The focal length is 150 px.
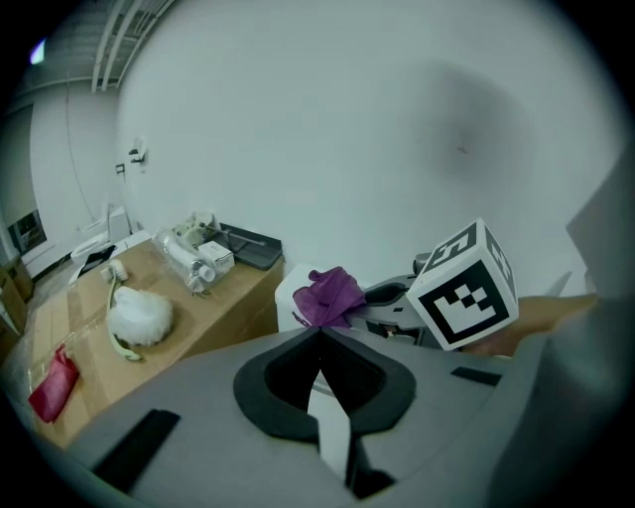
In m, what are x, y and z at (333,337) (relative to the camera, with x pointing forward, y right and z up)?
(0.088, 0.010, -0.054)

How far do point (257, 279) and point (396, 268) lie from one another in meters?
0.38

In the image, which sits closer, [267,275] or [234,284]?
[234,284]

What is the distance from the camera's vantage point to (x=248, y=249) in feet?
1.59

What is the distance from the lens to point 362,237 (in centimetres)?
38.0

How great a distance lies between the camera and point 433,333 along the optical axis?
0.329ft

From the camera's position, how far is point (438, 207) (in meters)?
0.28

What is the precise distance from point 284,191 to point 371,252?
0.963 feet

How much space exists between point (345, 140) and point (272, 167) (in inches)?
8.29

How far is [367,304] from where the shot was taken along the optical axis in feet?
0.61

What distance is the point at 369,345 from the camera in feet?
0.24

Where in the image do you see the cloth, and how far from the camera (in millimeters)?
(331, 294), 188 millimeters

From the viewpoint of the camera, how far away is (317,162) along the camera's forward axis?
336 millimetres

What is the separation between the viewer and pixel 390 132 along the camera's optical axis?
255 millimetres

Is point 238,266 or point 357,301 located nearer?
point 357,301

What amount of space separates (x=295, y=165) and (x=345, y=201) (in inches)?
6.49

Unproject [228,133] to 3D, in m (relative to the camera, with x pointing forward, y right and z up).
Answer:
(0.368, -0.294, 0.392)
